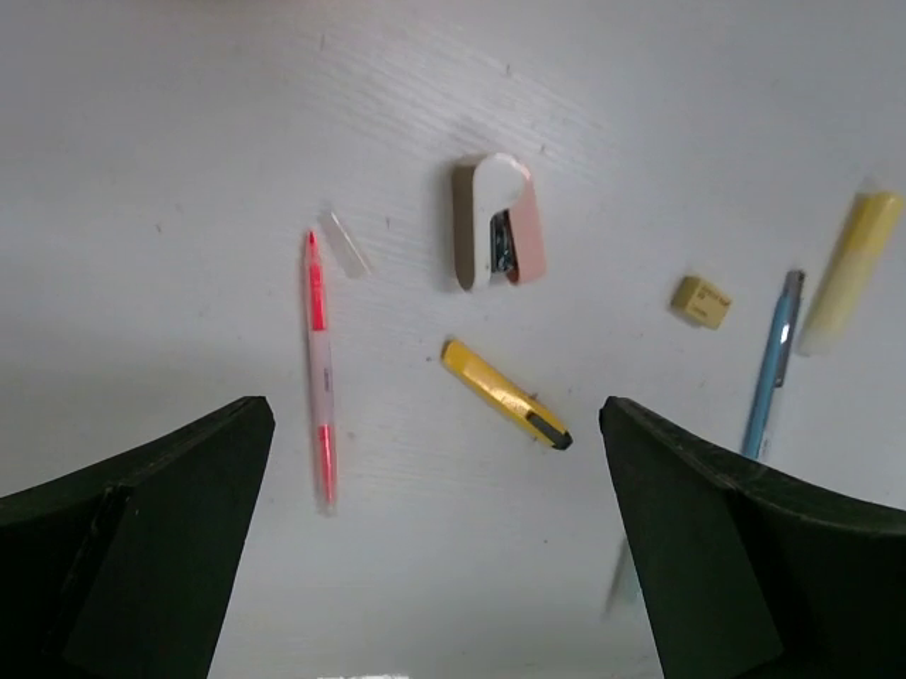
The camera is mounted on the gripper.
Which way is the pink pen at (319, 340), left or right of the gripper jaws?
Left.

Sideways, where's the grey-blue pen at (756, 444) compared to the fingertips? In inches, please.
8.8 in right.

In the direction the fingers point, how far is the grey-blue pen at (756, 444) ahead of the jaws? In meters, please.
0.114 m.

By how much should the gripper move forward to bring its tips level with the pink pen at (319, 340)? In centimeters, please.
8.8 cm.

